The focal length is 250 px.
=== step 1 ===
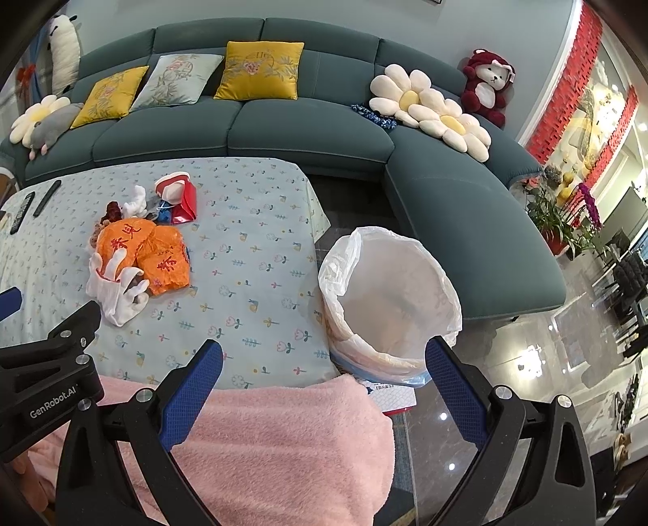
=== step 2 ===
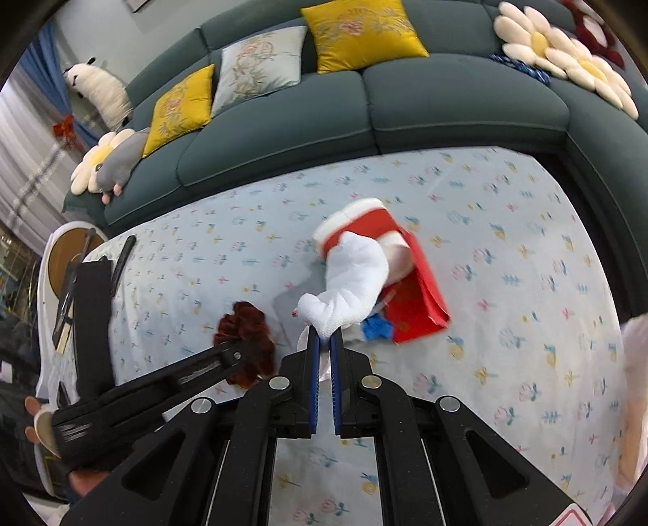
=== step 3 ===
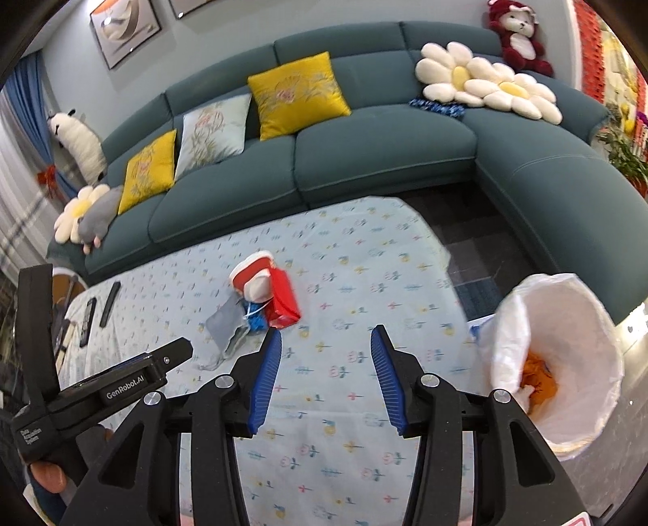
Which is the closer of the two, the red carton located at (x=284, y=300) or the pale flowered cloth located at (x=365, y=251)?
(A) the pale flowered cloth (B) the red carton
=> B
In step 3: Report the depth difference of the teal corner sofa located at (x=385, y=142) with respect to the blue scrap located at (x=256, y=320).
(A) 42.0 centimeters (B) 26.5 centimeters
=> A
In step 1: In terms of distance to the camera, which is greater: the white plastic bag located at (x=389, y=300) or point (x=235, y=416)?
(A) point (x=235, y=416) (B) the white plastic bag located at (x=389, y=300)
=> B
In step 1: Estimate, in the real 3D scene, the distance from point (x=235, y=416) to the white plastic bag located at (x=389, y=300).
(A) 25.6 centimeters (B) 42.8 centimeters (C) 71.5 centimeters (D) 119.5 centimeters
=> B
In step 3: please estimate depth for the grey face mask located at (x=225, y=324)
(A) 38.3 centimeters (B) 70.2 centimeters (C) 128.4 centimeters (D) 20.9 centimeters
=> A
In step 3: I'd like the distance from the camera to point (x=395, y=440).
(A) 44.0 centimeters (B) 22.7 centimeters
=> B
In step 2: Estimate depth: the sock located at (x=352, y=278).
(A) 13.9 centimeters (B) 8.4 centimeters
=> A
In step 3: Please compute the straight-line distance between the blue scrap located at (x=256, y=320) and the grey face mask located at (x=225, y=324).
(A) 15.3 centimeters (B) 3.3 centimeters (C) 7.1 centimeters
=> C
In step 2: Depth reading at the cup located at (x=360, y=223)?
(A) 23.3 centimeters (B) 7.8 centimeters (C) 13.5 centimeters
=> A
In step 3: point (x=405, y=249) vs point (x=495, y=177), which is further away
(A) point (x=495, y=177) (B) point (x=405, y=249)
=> A
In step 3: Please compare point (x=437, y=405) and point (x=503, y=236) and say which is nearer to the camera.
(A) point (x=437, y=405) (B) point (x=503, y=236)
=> A
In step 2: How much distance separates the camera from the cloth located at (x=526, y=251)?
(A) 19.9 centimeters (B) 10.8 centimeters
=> A
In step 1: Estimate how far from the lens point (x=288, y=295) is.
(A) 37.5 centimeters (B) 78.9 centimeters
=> A
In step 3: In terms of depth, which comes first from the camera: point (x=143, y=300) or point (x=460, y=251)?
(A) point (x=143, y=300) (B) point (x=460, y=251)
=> A
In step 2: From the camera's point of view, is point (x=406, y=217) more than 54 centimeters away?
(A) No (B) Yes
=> A
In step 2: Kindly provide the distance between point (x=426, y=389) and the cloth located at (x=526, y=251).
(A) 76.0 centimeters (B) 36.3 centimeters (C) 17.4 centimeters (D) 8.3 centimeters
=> C
